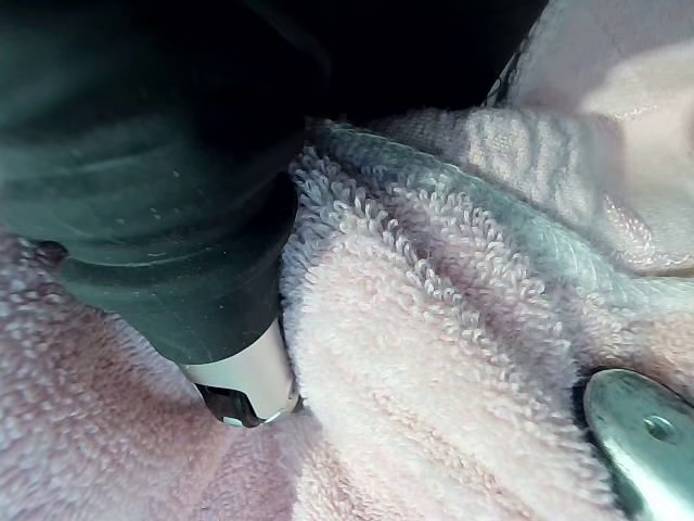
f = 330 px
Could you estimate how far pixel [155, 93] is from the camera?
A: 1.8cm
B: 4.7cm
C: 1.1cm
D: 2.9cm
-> B: 4.7cm
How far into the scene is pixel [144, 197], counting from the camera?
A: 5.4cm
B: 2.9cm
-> A: 5.4cm
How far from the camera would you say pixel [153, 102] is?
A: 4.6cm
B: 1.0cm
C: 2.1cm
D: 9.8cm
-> A: 4.6cm
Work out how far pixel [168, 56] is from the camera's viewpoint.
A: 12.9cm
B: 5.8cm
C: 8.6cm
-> B: 5.8cm
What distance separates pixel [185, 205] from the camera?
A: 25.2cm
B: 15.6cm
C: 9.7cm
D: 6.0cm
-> D: 6.0cm
